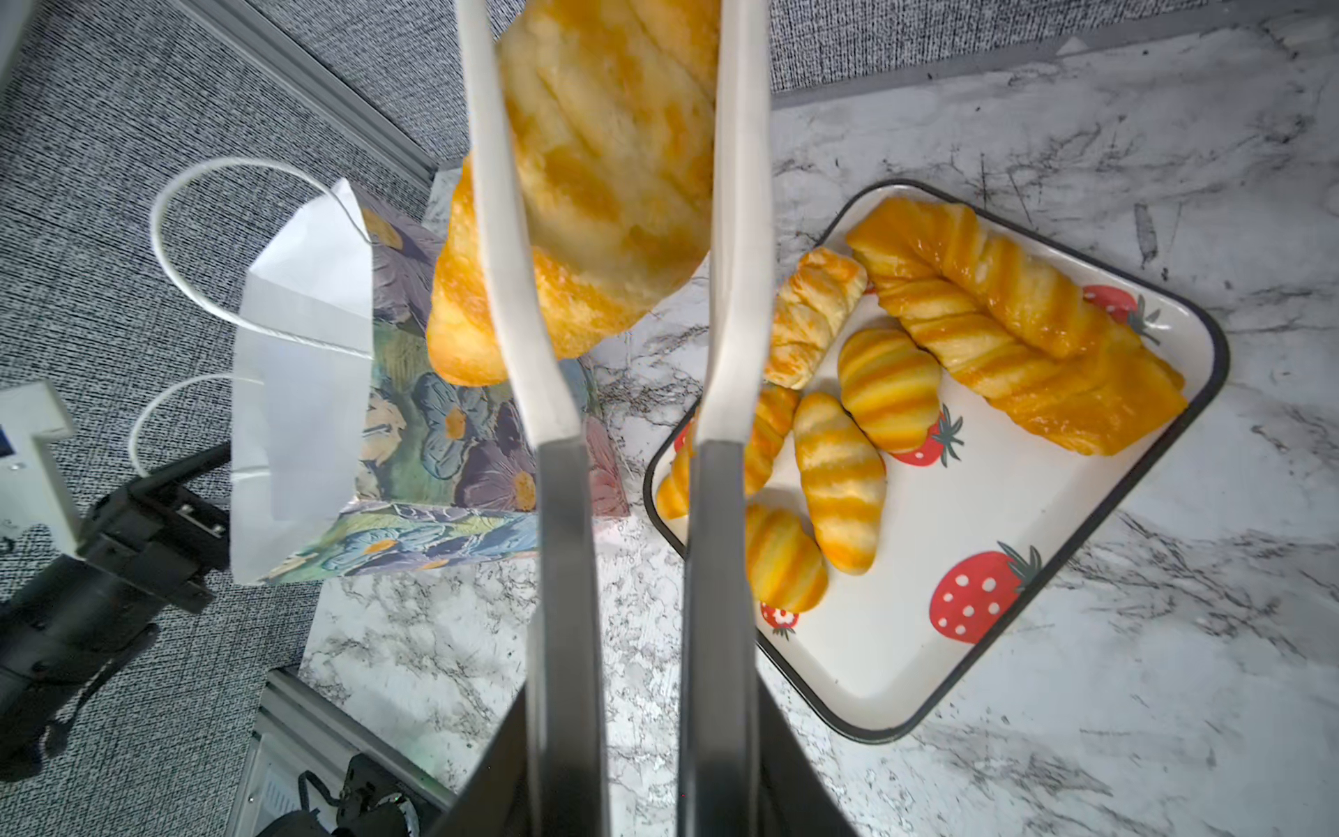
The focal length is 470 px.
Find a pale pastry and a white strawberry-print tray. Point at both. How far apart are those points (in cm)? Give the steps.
Pale pastry: pixel (844, 475), depth ≈ 34.7 cm
White strawberry-print tray: pixel (997, 501), depth ≈ 33.2 cm
Offset in the image plane ≈ 10.4 cm
Depth offset = 34.7 - 33.2 = 1.5 cm
Distance = √(offset in the image plane² + depth offset²) = √(10.4² + 1.5²) = 10.5 cm
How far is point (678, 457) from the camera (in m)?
0.41
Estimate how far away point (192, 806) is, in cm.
58.8
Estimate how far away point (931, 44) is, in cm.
43.2
